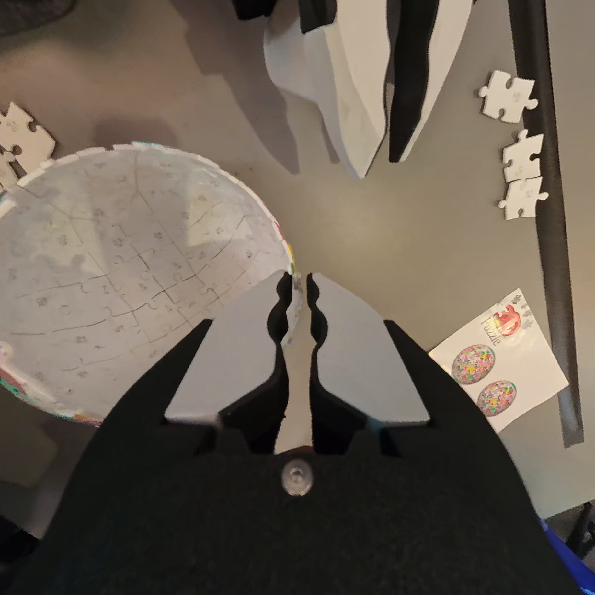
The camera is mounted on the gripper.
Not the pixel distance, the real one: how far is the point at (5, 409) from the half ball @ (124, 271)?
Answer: Approx. 0.191 meters.
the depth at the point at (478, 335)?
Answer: Approx. 0.246 meters.
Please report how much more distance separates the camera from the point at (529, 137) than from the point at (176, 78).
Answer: Approx. 0.025 meters.
